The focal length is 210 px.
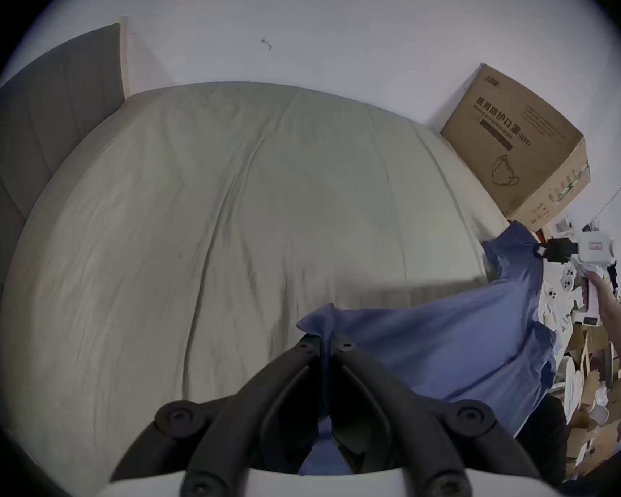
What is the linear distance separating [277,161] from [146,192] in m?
0.231

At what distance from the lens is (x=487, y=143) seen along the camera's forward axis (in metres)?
0.585

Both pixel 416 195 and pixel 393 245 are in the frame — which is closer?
pixel 393 245

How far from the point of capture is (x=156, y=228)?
226 mm

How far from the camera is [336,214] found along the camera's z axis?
1.002ft

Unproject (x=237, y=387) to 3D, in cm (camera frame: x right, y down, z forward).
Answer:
(-7.2, 13.3, 16.2)

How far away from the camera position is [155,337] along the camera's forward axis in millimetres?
164

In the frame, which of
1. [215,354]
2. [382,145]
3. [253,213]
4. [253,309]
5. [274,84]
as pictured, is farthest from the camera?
[274,84]

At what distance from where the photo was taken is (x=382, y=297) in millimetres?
249

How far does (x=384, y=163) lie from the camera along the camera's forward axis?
0.432 metres

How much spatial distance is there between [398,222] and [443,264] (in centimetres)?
10.9

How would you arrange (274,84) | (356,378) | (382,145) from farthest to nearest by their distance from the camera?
1. (274,84)
2. (382,145)
3. (356,378)

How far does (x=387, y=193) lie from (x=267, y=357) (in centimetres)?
34.1

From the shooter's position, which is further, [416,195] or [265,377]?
[416,195]

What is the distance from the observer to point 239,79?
591mm

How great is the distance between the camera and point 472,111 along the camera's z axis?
0.618 metres

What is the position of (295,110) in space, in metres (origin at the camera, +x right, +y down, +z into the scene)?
(-0.048, -0.384, 0.492)

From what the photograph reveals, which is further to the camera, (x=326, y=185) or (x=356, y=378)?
(x=326, y=185)

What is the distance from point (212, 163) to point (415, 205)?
391mm

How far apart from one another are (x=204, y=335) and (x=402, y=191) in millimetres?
418

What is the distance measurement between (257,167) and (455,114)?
1065 millimetres

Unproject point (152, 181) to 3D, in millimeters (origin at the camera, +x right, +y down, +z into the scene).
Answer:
(-261, -109, 264)

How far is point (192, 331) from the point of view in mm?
179
